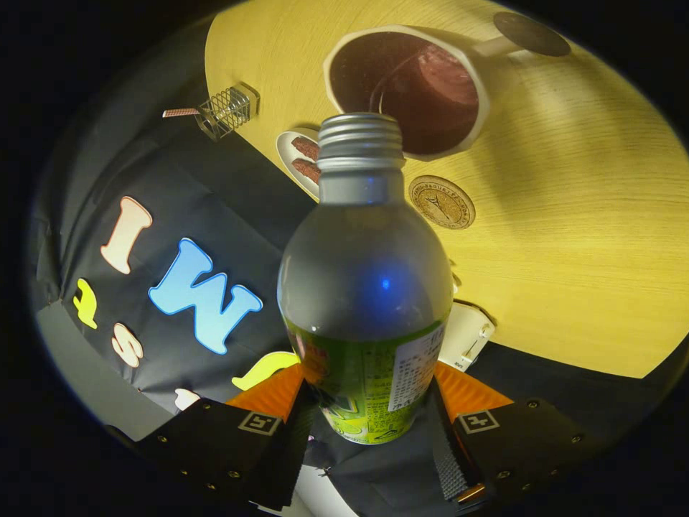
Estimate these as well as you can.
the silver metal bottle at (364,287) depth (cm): 6.7
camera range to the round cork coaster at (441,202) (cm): 29.5
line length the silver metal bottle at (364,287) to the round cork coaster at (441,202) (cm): 27.8
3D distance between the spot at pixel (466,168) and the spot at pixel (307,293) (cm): 24.1
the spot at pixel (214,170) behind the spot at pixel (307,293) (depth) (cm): 54.7
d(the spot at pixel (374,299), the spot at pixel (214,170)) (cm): 77.7
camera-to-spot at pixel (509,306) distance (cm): 38.3
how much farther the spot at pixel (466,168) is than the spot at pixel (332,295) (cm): 14.8
